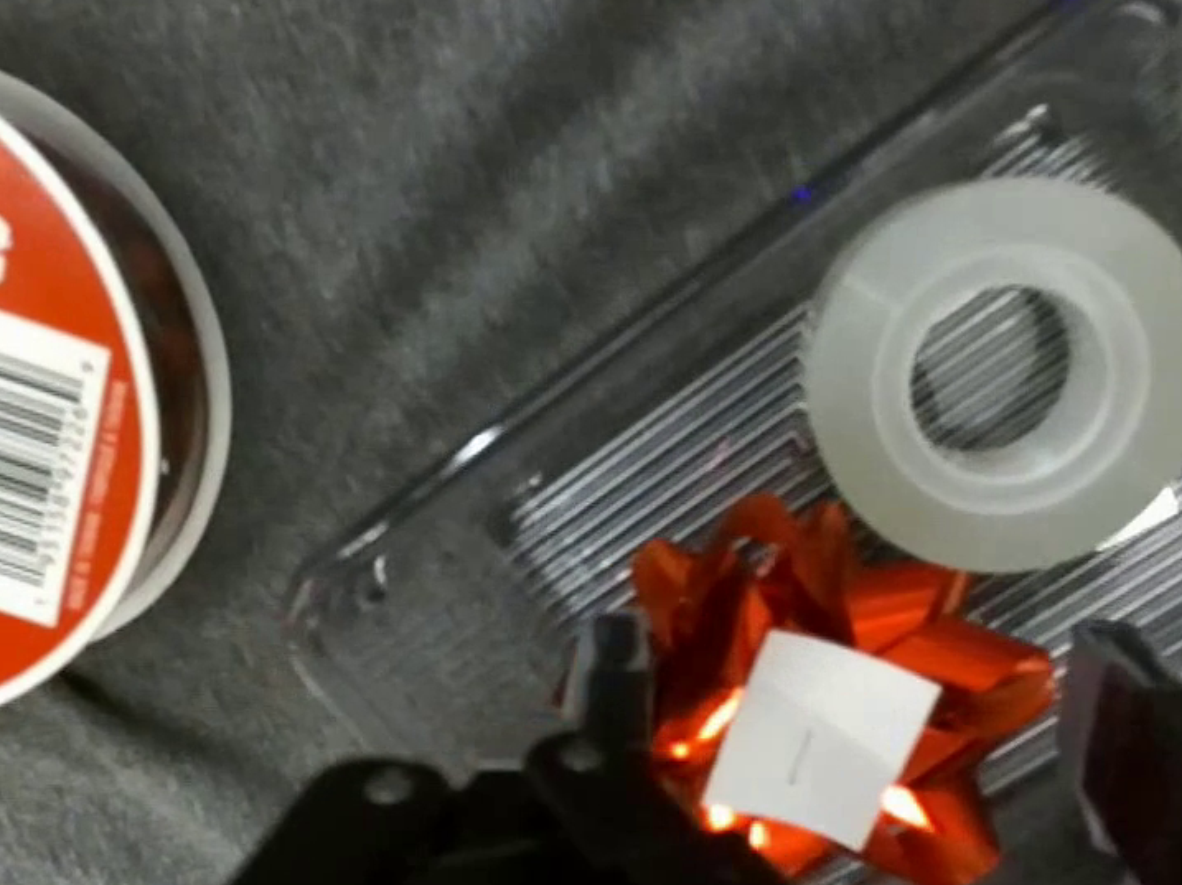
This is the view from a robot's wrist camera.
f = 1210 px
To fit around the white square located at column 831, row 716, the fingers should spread 0.024 meters.
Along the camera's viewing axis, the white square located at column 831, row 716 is 0.165 meters out.
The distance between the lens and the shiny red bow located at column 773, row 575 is 0.167 meters.
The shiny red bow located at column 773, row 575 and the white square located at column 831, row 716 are 0.021 meters apart.
